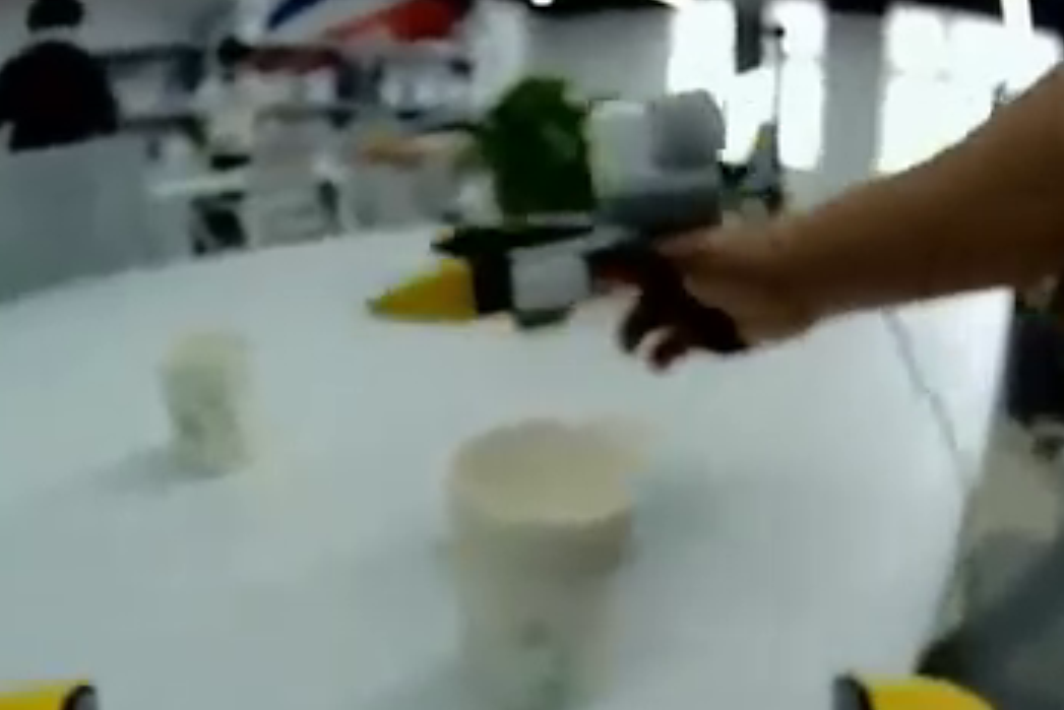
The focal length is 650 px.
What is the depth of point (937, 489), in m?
0.407
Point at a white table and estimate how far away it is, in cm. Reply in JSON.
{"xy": [16, 546], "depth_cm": 33.9}
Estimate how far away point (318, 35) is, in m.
4.902
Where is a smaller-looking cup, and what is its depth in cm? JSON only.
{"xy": [205, 400], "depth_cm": 40.3}
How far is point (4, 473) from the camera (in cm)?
41.7
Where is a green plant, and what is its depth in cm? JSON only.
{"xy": [541, 141], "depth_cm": 75.2}
